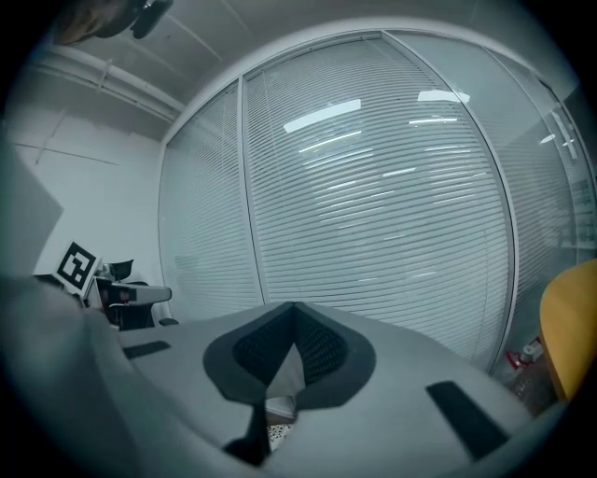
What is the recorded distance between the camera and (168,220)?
3.186ft

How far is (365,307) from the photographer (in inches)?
17.04

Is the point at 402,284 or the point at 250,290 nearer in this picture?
the point at 402,284

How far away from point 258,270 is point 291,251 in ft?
0.594

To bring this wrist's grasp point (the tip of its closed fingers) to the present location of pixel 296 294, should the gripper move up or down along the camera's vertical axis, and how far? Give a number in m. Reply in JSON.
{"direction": "down", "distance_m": 0.174}

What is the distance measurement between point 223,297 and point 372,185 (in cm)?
87.2

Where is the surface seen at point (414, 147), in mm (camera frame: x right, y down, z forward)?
(416, -323, 371)

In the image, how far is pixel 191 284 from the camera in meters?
0.811

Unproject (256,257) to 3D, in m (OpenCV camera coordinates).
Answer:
(-0.184, 0.090, 0.597)

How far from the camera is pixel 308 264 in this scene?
1.678 feet

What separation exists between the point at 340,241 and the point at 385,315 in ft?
1.009

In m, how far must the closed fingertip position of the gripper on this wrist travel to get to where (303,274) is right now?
0.422

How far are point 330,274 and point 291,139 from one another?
574mm

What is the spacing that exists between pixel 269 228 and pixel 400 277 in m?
0.521

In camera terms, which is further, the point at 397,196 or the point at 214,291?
the point at 214,291

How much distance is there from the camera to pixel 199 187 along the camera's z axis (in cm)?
78.1

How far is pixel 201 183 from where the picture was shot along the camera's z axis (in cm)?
77.5

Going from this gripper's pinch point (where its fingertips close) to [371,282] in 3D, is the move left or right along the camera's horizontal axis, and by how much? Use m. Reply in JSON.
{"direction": "right", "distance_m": 0.249}

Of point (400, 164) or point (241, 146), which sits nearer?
point (400, 164)

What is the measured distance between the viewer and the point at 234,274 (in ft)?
2.127

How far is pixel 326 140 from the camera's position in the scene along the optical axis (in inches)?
19.17

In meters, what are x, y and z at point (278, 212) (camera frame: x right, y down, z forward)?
(-0.084, -0.098, 0.560)

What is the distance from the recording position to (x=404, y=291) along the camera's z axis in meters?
0.388

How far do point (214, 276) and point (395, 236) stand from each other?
34.58 inches

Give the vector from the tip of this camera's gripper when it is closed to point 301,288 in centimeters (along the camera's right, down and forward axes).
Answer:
(1.7, 14.3, 41.3)
